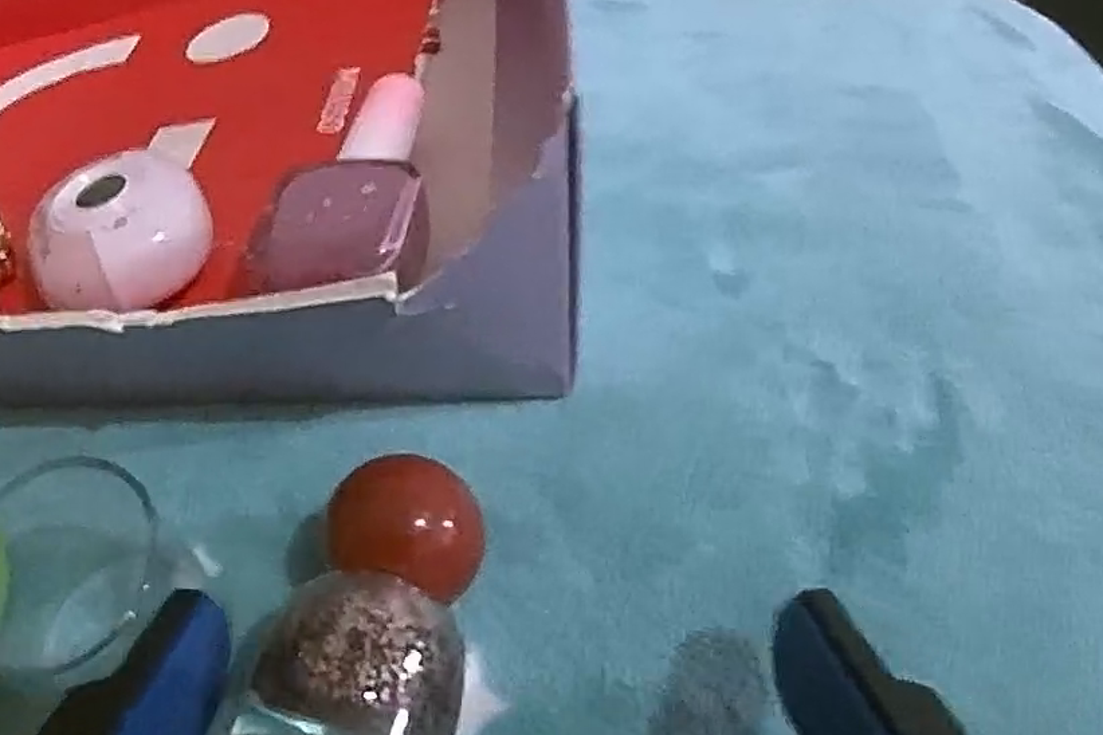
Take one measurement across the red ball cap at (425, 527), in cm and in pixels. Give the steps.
Physical size ≈ 2.5 cm
Edges: (330, 496), (485, 547)
Apparent size = √((485 − 330)² + (547 − 496)²) = 163 px
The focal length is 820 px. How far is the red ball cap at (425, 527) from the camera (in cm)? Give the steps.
Distance = focal length × physical size ÷ apparent size = 820 × 2.5 ÷ 163 = 12.6 cm
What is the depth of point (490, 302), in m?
0.135
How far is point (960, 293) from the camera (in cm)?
17.5
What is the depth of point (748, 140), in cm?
21.7
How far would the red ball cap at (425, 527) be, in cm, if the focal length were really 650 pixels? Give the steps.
Distance = focal length × physical size ÷ apparent size = 650 × 2.5 ÷ 163 = 10.0 cm
